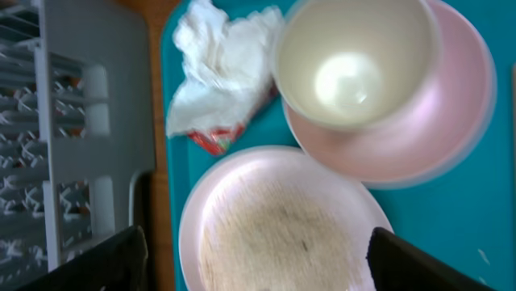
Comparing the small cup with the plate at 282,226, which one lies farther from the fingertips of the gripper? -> small cup
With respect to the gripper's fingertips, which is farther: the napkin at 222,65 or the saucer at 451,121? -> napkin
